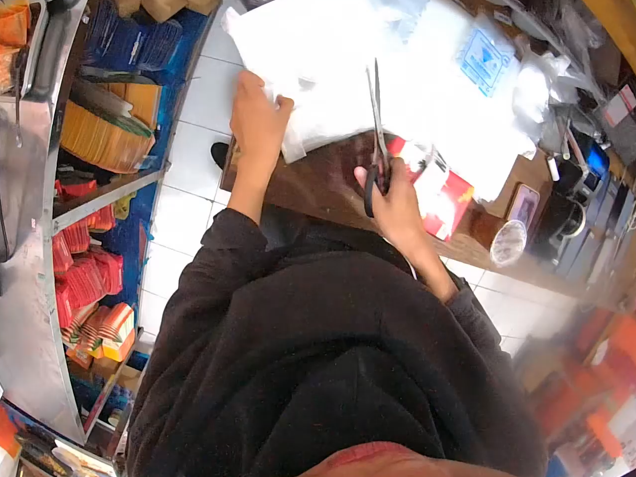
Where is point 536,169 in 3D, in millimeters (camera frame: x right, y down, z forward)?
(504, -143, 560)

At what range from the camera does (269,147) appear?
39.3cm

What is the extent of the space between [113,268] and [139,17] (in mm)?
1073

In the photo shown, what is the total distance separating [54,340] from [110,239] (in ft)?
2.37

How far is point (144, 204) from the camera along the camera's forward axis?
1.15 metres

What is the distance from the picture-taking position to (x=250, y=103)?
0.38 m

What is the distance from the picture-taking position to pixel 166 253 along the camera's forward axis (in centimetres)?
135.4

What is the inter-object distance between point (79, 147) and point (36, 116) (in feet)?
1.93

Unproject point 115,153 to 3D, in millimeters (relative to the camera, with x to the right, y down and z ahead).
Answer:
(-739, -304, 918)

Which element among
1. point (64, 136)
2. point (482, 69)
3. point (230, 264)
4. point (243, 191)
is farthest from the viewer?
point (64, 136)

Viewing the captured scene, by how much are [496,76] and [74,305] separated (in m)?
1.48

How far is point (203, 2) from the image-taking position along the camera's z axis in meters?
0.79

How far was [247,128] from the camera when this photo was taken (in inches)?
15.13

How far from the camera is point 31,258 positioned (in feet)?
1.51

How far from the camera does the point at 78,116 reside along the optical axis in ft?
2.51

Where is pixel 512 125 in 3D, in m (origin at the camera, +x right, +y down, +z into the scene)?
(0.381, -0.206, 0.476)

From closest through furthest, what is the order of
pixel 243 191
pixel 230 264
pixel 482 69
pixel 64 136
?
1. pixel 230 264
2. pixel 243 191
3. pixel 482 69
4. pixel 64 136

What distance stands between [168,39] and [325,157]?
88.4 cm

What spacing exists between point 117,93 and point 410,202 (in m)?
1.10

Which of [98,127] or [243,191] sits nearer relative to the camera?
[243,191]

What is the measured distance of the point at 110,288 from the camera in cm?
117.8

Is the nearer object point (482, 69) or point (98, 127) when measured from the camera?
point (482, 69)
